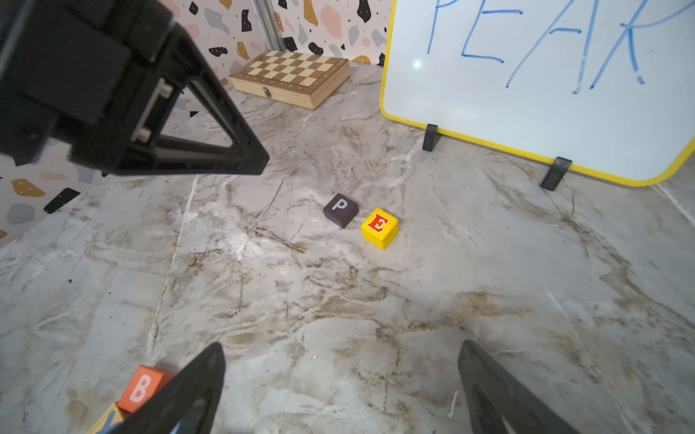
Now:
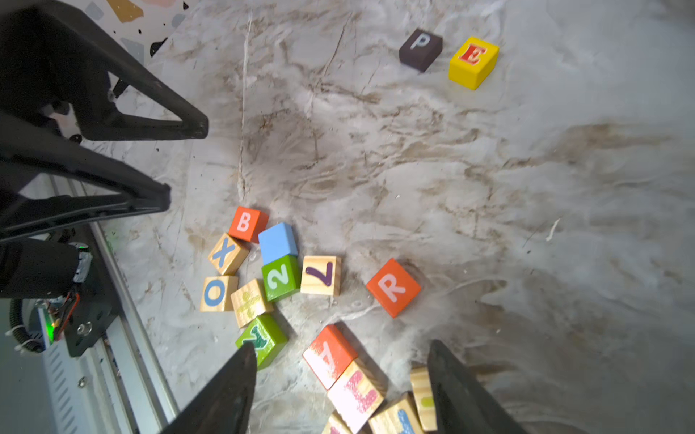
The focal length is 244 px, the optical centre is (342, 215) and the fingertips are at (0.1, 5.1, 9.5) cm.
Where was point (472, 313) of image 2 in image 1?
out of view
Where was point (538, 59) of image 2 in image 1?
[430, 228]
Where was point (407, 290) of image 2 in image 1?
out of view
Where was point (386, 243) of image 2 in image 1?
[297, 419]
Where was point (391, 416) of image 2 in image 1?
out of view
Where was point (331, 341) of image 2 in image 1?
out of view
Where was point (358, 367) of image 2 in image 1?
out of view
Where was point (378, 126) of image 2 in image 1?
[302, 275]
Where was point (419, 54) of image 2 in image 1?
[340, 213]
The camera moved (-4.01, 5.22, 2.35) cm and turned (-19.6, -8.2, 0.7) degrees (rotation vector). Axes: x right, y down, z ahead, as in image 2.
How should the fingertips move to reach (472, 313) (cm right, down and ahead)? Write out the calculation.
Same point in image 1: out of view, so can't triangulate
Estimated depth ≈ 17.2 cm
Right of the camera ≈ 9.2 cm
Down from the camera ≈ 6.5 cm
Offset = (right, down, depth) − fingertips = (9.2, 6.5, 17.2) − (0.1, 5.1, 9.5) = (9.1, 1.4, 7.7) cm
Between the fingers? no
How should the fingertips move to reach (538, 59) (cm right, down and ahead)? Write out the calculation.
Same point in image 1: (430, 228)
Lens distortion: small, but non-square pixels can throw off triangulation
Estimated depth ≈ 21.0 cm
Right of the camera ≈ 17.0 cm
Down from the camera ≈ -12.5 cm
Offset = (right, down, depth) − fingertips = (17.0, -12.5, 21.0) − (0.1, 5.1, 9.5) = (16.9, -17.6, 11.5) cm
Between the fingers? no
